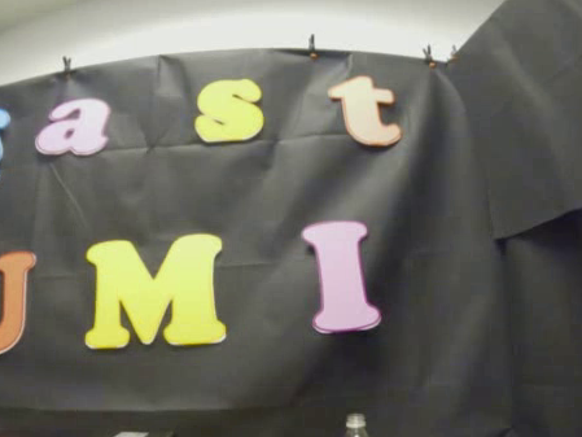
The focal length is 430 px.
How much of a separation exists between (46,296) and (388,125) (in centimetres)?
110.3

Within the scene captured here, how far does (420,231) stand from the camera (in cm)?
108.5

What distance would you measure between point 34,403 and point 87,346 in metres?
0.234

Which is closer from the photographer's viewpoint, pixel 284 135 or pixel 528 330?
pixel 528 330

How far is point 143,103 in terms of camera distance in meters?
1.193

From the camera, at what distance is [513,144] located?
3.298 feet

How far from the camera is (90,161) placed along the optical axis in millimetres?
1091

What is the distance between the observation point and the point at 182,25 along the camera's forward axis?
5.454 ft

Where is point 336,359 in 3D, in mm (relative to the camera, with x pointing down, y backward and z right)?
(373, -921, 111)

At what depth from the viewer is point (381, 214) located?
107.1cm

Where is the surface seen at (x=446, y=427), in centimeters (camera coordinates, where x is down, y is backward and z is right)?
(56.1, -85.8, 40.5)

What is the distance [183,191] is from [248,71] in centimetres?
52.3

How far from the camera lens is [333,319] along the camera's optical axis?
951 millimetres

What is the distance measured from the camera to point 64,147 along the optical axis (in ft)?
3.576

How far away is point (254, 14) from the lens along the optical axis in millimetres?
1702

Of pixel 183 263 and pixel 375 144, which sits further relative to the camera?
pixel 375 144

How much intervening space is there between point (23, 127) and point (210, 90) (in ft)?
1.993

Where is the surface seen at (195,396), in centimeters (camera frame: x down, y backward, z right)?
(46.0, -85.9, -22.4)

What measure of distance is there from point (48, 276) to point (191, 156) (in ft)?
1.749

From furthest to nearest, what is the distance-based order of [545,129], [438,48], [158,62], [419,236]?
[438,48] > [158,62] > [419,236] > [545,129]

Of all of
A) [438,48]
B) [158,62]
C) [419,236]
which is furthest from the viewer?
[438,48]

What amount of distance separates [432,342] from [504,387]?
25.4 centimetres

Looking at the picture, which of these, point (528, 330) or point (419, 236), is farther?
point (419, 236)
